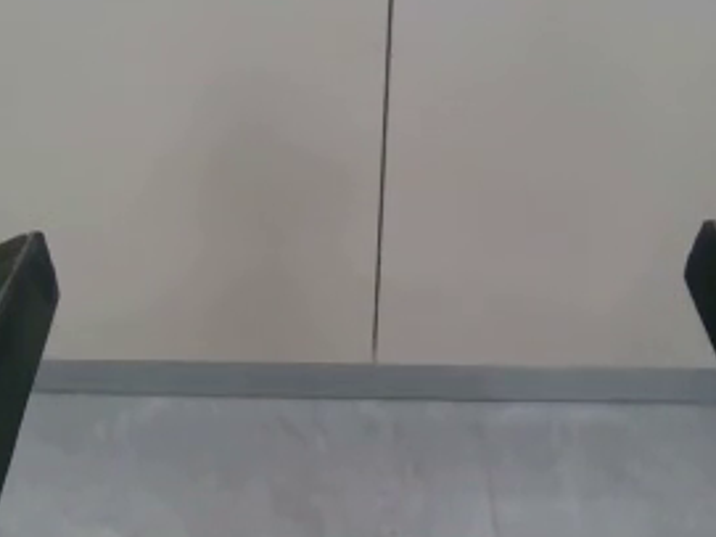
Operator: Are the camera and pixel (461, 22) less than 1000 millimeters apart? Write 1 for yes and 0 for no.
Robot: 1
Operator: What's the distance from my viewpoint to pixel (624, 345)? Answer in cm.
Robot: Roughly 90.9 centimeters.
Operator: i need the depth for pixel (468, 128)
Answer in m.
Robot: Roughly 0.729 meters.
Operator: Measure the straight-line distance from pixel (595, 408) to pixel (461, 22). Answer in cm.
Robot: Roughly 53.4 centimeters.
